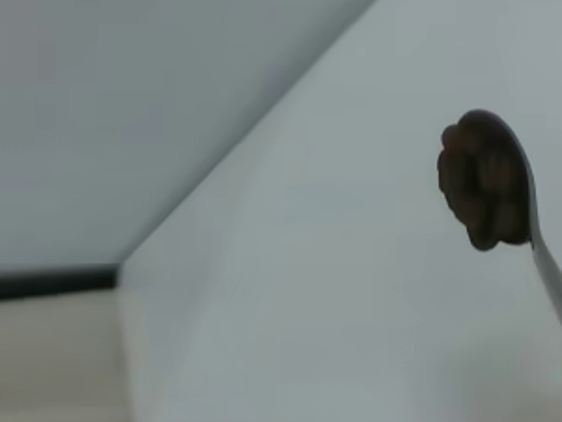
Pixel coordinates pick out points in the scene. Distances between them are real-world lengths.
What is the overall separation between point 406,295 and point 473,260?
6.1 centimetres

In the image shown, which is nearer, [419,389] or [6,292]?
[419,389]

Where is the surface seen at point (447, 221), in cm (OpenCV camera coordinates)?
(7.2, 0.4, 49.2)

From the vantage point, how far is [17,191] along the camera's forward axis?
0.78m

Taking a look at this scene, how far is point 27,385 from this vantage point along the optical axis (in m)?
0.96

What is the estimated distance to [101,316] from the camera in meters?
1.00

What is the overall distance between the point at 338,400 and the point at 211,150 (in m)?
0.22

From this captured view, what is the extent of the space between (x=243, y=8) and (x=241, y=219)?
18.6cm

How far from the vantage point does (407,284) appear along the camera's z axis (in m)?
0.53

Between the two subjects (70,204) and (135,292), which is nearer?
(70,204)

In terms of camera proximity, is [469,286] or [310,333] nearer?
[469,286]

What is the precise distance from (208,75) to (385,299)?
6.87 inches

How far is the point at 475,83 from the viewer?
0.47 meters

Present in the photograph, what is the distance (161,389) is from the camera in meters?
0.90

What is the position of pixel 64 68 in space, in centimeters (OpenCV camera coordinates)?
(-11.5, -7.6, 60.7)

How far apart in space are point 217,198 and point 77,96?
148 mm

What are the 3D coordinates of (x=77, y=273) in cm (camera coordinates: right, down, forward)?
(-17.9, 5.5, 99.8)

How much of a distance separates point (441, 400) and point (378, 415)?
0.06 m

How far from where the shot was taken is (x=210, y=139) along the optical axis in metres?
0.73

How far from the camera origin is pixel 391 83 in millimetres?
533

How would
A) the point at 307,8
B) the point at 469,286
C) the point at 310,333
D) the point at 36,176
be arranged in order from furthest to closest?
the point at 36,176 → the point at 310,333 → the point at 307,8 → the point at 469,286

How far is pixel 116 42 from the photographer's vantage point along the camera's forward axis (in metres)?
0.58

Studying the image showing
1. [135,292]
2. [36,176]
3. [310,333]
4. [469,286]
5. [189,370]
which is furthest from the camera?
[135,292]
